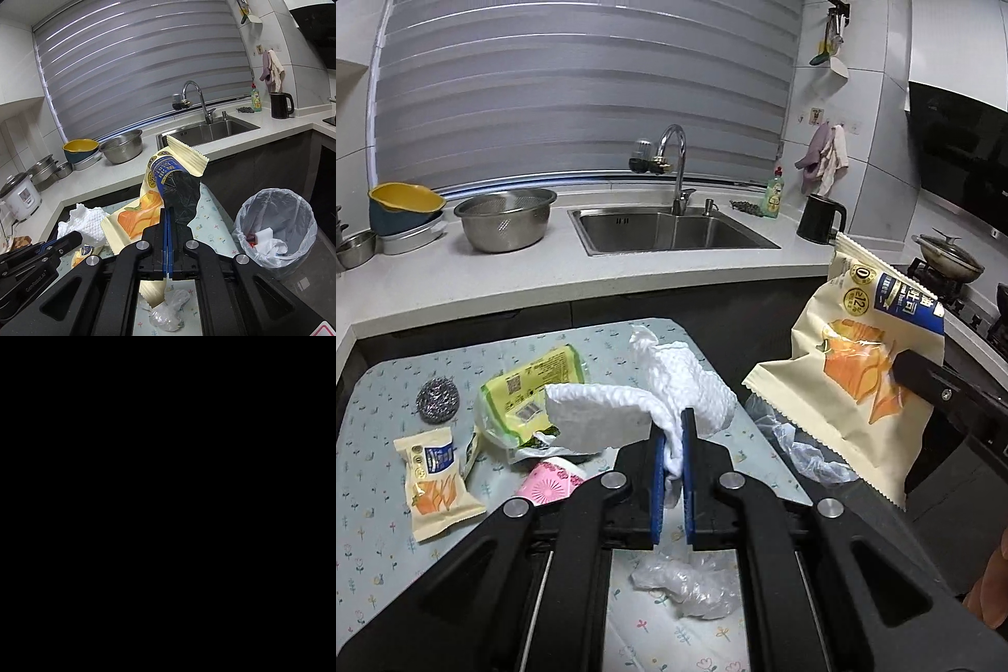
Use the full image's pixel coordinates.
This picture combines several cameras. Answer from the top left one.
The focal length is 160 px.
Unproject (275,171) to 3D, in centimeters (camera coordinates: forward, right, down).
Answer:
(77.3, 62.0, 1.1)

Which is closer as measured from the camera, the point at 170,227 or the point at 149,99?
the point at 170,227

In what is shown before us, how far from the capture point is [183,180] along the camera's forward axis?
12.9cm

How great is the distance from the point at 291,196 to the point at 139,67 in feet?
3.916

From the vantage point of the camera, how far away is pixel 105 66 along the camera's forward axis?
3.144ft

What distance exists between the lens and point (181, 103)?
847mm

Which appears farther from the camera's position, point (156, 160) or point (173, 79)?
point (173, 79)

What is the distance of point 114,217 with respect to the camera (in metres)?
0.150

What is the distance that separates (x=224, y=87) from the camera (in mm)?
1130

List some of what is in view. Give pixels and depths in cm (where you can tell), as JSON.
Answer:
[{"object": "cream bread bag", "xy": [166, 181], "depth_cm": 12.6}, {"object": "clear-lined bin", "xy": [276, 227]}]

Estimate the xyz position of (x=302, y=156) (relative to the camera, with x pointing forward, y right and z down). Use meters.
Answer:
(0.757, 0.868, -0.081)

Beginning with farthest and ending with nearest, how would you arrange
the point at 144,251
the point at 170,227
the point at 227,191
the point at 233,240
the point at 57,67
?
1. the point at 57,67
2. the point at 227,191
3. the point at 233,240
4. the point at 170,227
5. the point at 144,251

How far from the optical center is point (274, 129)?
2.295ft

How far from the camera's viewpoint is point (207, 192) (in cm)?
55.6

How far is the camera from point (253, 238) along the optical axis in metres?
0.514

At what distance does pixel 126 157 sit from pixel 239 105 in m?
0.971

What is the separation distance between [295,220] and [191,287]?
0.393 meters

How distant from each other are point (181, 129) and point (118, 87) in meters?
0.567
